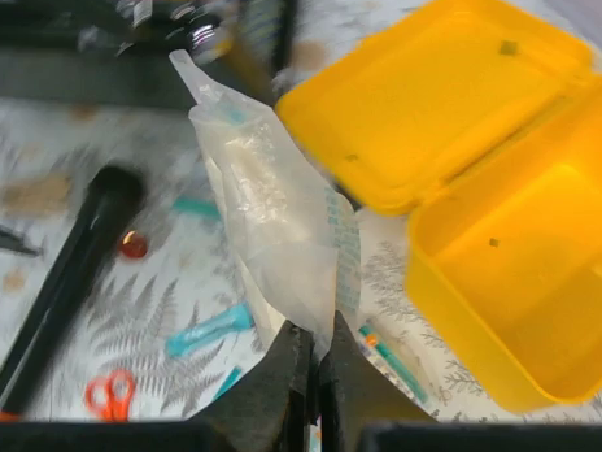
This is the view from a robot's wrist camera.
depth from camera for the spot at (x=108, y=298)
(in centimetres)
Approx. 50.6 centimetres.
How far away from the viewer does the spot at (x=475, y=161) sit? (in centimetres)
Approx. 41.9 centimetres.
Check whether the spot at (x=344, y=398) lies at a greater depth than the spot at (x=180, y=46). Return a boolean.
False
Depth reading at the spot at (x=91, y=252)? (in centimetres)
Approx. 49.2 centimetres.
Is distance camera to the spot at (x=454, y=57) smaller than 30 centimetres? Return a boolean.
False
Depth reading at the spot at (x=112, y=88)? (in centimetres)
Approx. 47.4 centimetres.
